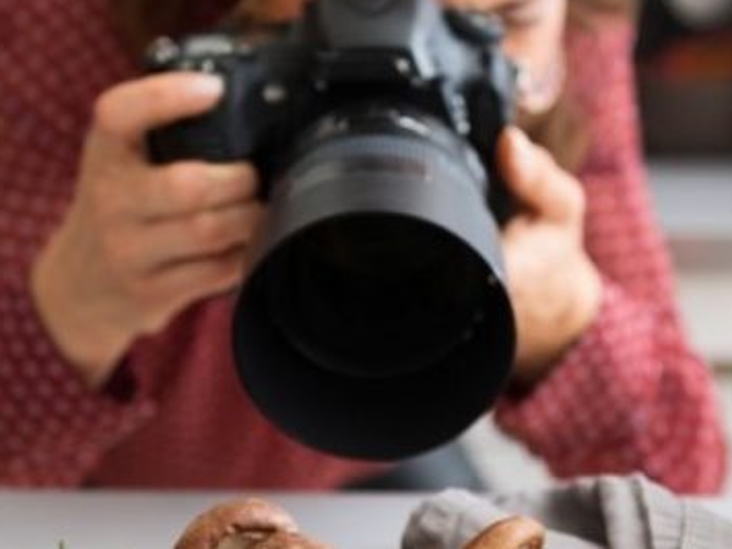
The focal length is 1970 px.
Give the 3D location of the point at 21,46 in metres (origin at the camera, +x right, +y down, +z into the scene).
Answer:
(-0.22, -0.14, 1.25)

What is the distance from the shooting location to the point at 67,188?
124cm

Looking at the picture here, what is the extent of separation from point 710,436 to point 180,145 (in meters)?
0.45

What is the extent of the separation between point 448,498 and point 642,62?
4.43ft

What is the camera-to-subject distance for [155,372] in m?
1.20

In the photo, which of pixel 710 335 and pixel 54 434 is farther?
pixel 710 335

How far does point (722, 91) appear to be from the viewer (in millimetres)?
1956

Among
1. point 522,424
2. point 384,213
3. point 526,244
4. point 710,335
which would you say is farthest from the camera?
point 710,335

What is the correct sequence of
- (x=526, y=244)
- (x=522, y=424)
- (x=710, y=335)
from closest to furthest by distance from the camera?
(x=526, y=244)
(x=522, y=424)
(x=710, y=335)

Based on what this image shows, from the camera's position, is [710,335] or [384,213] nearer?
[384,213]

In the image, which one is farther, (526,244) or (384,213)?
(526,244)

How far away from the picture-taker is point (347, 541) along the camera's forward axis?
81 cm

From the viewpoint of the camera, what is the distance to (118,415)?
1.10 meters

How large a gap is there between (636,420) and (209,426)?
0.27 metres

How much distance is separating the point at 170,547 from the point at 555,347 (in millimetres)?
343

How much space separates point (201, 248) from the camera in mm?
883

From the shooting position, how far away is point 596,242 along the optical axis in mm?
1275

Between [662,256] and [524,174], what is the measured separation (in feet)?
1.35

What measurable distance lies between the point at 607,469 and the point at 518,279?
221 millimetres

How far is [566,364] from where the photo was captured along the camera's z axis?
1113 mm

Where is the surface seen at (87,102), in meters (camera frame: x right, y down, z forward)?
(-0.17, -0.11, 1.25)

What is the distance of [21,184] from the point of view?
1.23 m

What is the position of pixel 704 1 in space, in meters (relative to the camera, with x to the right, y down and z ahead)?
(0.36, -0.29, 2.06)
